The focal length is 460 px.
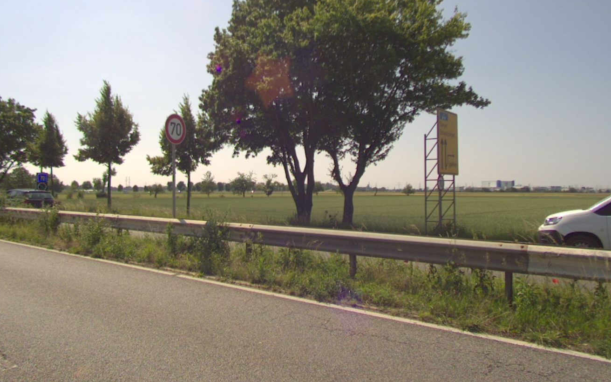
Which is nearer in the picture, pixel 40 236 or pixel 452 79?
pixel 40 236

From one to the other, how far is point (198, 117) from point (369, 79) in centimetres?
1101

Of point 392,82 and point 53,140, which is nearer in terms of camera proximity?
point 392,82

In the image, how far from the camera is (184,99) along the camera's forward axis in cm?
3207

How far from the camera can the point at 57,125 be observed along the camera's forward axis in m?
44.3

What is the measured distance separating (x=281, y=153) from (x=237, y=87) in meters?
6.74

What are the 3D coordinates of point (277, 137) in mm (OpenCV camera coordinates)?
(-1547, -2932, 25877)

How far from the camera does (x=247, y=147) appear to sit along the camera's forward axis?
2939 centimetres

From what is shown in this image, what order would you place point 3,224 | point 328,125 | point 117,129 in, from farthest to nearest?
1. point 117,129
2. point 328,125
3. point 3,224

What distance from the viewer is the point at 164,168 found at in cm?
3127

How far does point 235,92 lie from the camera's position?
22.5m

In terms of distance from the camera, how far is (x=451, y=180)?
1800 centimetres

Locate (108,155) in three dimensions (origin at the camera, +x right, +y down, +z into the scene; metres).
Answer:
(-16.53, -2.87, 37.49)

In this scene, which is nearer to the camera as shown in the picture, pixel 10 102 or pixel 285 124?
pixel 285 124

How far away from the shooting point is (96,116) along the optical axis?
36.4 metres

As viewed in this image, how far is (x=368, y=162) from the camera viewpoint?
71.9ft

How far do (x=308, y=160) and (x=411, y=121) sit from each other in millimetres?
5564

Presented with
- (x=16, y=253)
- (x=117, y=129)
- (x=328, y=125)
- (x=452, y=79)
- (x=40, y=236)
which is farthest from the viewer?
(x=117, y=129)

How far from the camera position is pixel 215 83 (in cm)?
2149

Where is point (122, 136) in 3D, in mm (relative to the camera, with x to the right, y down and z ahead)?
(-14787, -4276, 36220)

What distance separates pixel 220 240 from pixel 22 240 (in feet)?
22.8

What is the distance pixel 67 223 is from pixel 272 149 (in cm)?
1536

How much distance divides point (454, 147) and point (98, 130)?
28542 mm
